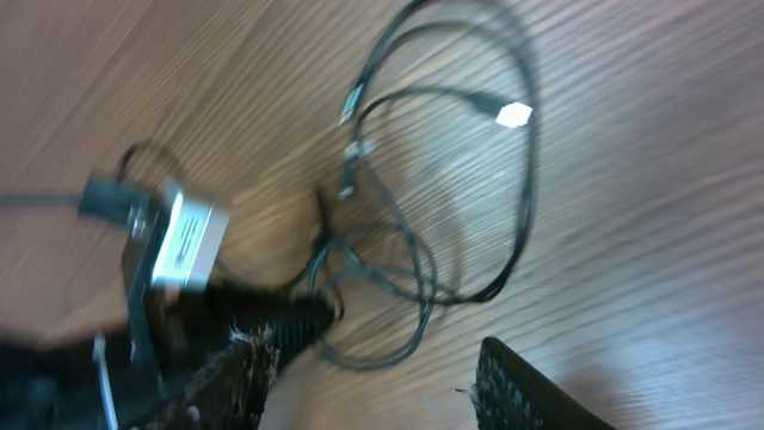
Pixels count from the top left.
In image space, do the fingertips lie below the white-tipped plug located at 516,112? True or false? true
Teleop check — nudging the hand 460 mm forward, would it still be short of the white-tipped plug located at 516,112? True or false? false
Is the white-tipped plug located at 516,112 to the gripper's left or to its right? right
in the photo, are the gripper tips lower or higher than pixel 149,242 lower
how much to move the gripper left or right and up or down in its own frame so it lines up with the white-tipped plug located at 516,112 right: 97 mm / up: 22 mm
